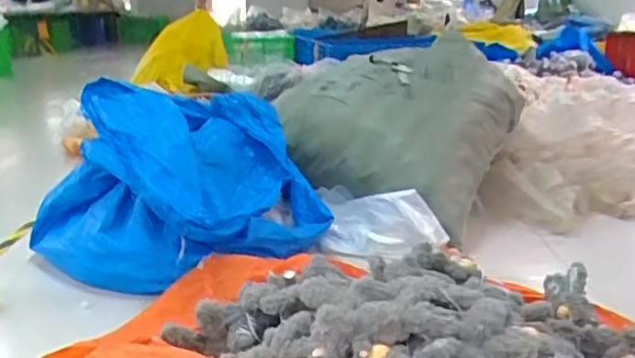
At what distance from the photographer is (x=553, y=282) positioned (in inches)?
57.12

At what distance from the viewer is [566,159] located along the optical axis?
7.949ft

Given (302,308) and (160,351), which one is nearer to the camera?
(160,351)

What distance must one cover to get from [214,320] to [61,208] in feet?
2.61

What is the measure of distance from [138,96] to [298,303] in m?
0.97

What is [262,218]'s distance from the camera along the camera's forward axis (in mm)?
1691

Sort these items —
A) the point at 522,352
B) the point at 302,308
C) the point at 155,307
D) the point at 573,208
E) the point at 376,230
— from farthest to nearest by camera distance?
the point at 573,208
the point at 376,230
the point at 155,307
the point at 302,308
the point at 522,352

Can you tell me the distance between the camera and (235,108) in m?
1.95

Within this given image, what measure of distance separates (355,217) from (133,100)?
743mm

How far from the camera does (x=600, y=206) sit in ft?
7.35

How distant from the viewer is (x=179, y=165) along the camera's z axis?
1.68 metres

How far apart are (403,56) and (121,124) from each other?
921 mm

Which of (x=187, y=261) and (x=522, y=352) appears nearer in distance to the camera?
(x=522, y=352)

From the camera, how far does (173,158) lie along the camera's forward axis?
167.4cm

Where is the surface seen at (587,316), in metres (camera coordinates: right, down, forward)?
(0.568, 0.289, 1.345)

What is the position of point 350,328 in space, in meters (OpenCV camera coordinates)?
(0.050, 0.228, 0.979)

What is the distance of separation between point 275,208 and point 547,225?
92.0 cm

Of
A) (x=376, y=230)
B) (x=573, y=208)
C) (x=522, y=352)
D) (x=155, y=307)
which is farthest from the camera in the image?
(x=573, y=208)

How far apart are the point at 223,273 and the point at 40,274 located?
21.17 inches

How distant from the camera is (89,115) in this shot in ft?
6.14

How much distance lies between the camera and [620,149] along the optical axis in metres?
2.54

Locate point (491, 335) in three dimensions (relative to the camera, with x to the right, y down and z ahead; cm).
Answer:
(26.7, 24.1, 98.3)

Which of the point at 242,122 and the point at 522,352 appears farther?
the point at 242,122
